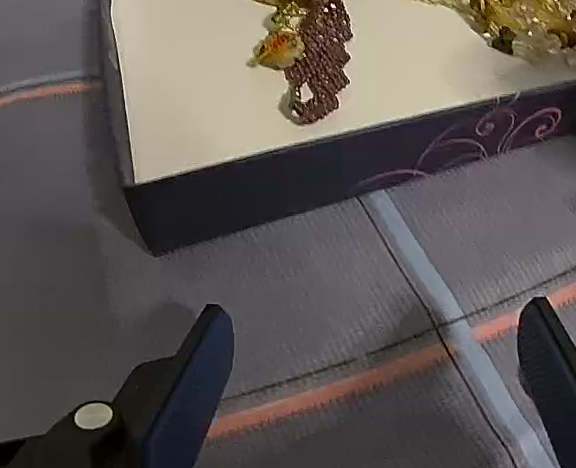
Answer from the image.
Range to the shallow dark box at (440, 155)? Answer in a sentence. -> The range from the camera to the shallow dark box at (440, 155) is 16.8 centimeters.
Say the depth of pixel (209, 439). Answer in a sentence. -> The z-distance from the camera to pixel (209, 439) is 12.9 centimeters.
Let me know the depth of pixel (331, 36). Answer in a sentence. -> Pixel (331, 36) sits 21.8 centimeters from the camera.
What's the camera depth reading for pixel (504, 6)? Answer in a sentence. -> The distance from the camera to pixel (504, 6) is 21.8 centimeters.
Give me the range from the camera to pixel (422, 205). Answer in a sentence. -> The distance between the lens and pixel (422, 205) is 17.0 centimeters.
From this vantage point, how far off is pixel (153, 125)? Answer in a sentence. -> The distance between the lens and pixel (153, 125) is 19.3 centimeters.
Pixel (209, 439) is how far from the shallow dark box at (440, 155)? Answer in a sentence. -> Between the shallow dark box at (440, 155) and pixel (209, 439), the distance is 11.3 centimeters.
